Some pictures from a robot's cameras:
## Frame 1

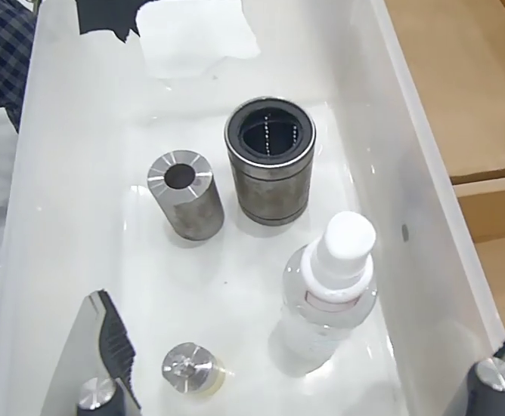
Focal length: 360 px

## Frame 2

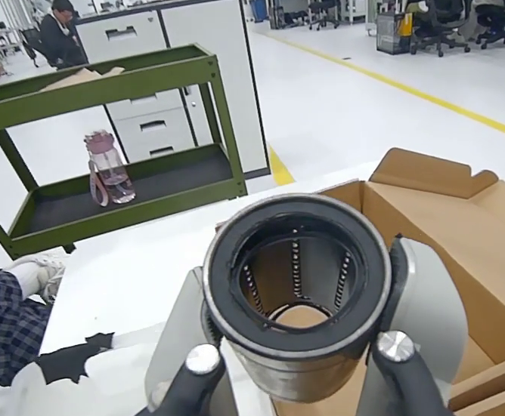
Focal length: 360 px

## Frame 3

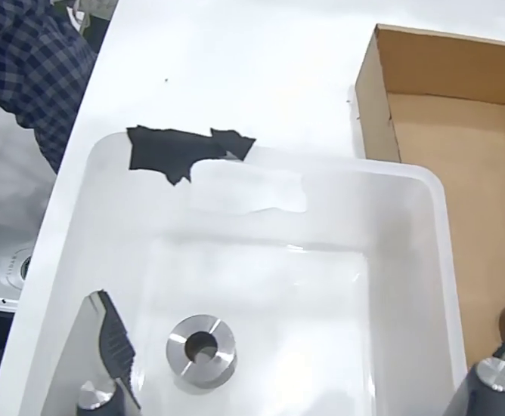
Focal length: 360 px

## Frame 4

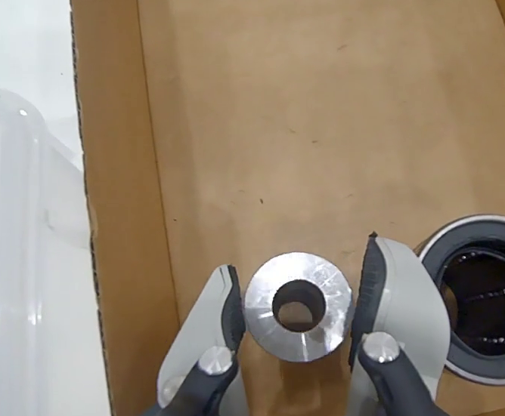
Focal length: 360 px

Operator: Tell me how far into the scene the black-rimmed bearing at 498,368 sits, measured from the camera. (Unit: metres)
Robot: 0.088 metres
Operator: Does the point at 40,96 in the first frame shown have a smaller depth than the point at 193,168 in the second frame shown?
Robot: yes
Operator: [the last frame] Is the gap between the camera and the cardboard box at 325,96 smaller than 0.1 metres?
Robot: no
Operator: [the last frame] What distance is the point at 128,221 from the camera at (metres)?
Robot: 0.154 metres
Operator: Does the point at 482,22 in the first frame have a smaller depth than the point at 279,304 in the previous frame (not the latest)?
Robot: no
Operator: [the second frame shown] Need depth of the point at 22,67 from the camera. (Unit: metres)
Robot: 5.418 metres
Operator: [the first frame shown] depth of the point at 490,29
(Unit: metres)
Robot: 0.348 metres
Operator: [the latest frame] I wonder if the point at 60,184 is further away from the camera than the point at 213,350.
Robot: yes
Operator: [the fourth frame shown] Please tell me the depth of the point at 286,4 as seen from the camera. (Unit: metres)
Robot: 0.220 metres
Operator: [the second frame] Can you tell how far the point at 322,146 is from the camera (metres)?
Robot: 2.342 metres
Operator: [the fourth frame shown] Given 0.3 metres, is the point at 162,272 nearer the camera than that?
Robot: yes
